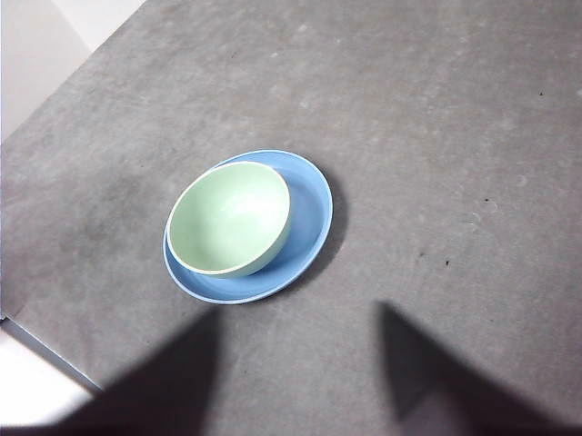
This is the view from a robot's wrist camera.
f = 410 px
Give the depth of the spot at pixel (536,99) relative to the camera. Report lengths in millimetres.
Answer:
About 469 mm
Give me the depth of the spot at pixel (36,316). Report lengths in millimetres.
Answer:
About 490 mm
Compute the depth of the spot at pixel (416,190) in camera coordinates. Report lengths in millimetres.
Answer:
About 444 mm
The spot at pixel (506,422) is how far from the camera in millimetres?
Answer:
About 66 mm
Could you estimate how far the spot at pixel (548,342) is from the camera in millimetres?
Answer:
About 333 mm
how far away is the spot at pixel (318,270) from the camera in this shot
Report lengths in millimetres.
Answer:
About 424 mm
The spot at pixel (350,270): more than 600 mm from the lens or not? Write 1 for yes and 0 for no.
Answer:
0
